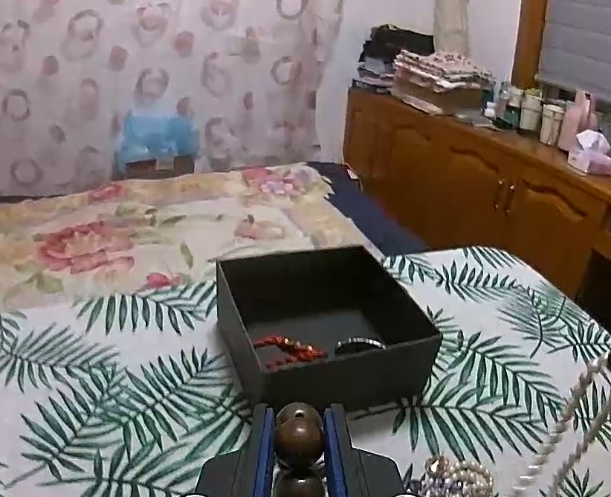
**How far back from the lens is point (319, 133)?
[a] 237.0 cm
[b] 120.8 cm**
[a]

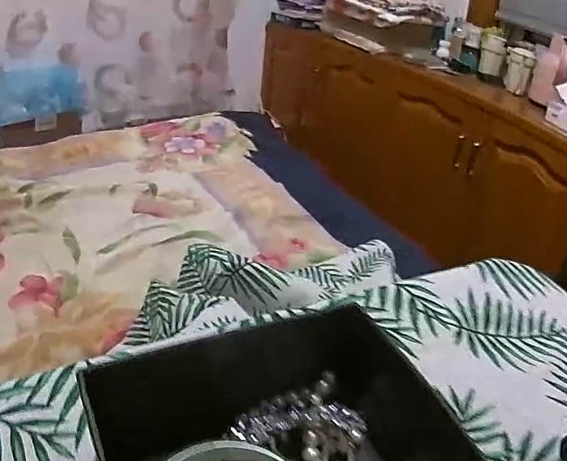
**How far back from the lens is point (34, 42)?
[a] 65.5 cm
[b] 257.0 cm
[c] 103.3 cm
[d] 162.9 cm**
[d]

